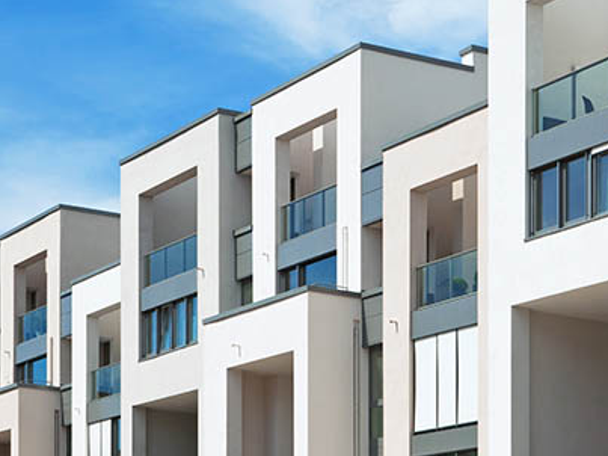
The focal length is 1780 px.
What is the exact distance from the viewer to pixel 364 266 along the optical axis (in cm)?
3956

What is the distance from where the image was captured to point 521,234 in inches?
1307

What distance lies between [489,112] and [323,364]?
7.38 metres

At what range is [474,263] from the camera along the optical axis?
3533 centimetres

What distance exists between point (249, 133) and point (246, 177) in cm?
127

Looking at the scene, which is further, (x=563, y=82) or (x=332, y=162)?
(x=332, y=162)

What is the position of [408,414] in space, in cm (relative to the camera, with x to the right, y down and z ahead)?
(214, 382, 3653)

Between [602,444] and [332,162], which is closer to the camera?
[602,444]

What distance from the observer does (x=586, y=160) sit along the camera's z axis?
32.1 meters

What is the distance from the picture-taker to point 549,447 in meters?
33.3

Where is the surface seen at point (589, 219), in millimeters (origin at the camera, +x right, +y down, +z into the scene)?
(5099, -147, 31662)

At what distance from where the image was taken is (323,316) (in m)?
39.0

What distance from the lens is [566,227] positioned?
3209 centimetres

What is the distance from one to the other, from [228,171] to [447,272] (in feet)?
33.7

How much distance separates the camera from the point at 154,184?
156ft

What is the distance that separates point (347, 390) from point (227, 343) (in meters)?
4.09

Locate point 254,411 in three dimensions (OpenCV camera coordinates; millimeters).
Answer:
(-1188, 4390, 42831)

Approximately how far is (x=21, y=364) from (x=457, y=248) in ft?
68.4

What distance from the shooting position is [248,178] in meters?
45.0

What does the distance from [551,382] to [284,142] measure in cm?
1171

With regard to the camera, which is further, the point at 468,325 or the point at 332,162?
the point at 332,162
